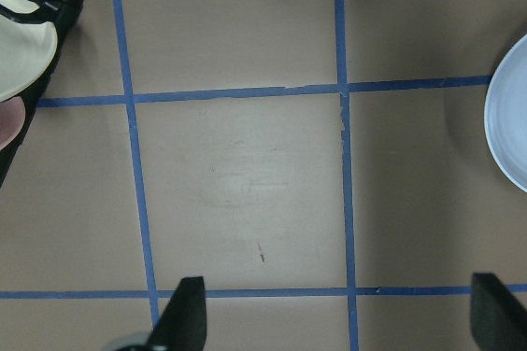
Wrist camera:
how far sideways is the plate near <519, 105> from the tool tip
21.4 cm right to line up with the plate near <519, 105>.
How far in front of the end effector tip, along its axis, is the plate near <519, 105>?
Approximately 30.2 cm.
